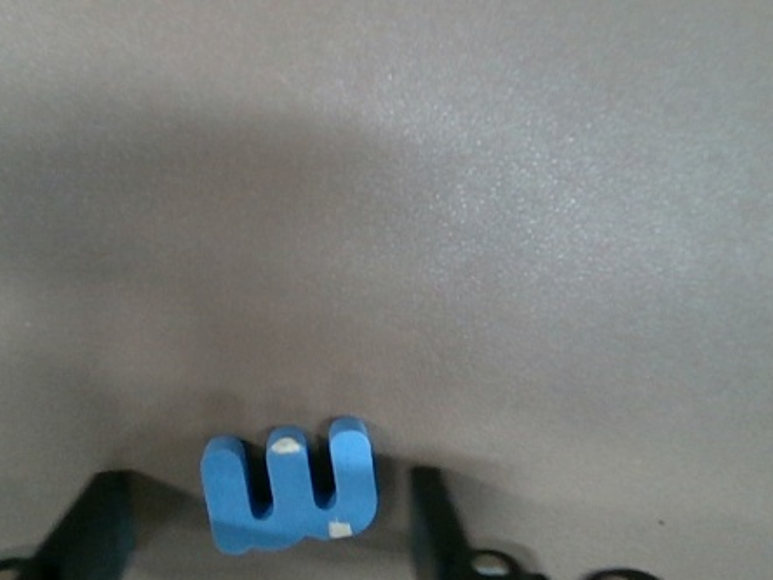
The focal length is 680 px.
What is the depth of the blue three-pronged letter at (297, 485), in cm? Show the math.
Physical span ≈ 3.7 cm
Opposite edges: (204, 500), (376, 473)
Span in the image = √((376 - 204)² + (500 - 473)²) = 174 px
Distance from the camera = focal length · physical span / span in the image = 680 · 3.7 / 174 = 14.5 cm
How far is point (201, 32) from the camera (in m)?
0.140
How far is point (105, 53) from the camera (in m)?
0.140
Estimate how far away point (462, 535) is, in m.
0.124
